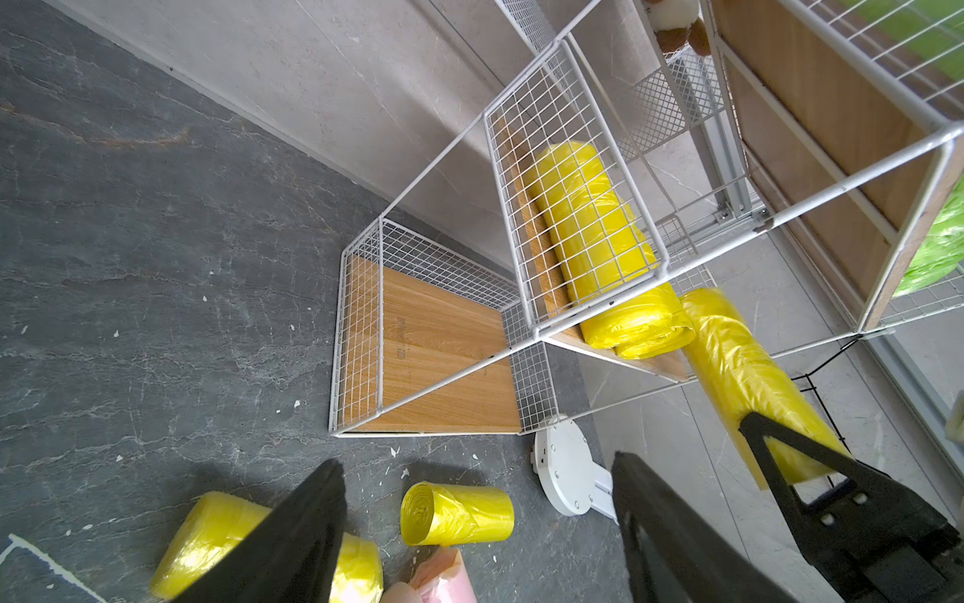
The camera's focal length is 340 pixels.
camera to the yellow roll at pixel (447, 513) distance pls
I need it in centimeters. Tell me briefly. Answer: About 32.1 cm.
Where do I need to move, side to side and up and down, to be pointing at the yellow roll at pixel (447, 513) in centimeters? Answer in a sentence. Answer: I'd say 3.2 cm to the left and 23.6 cm down.
